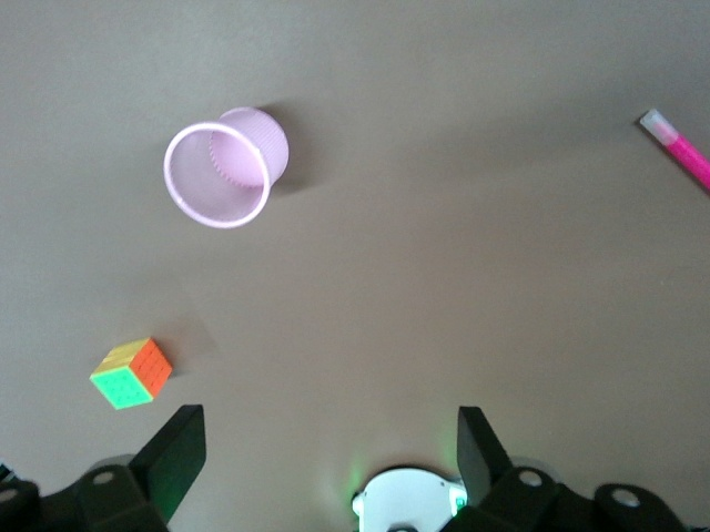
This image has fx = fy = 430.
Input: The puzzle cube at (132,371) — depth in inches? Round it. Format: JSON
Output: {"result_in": 21}
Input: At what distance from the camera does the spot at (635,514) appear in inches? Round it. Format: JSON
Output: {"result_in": 4}
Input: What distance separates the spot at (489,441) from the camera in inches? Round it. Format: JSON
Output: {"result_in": 5}
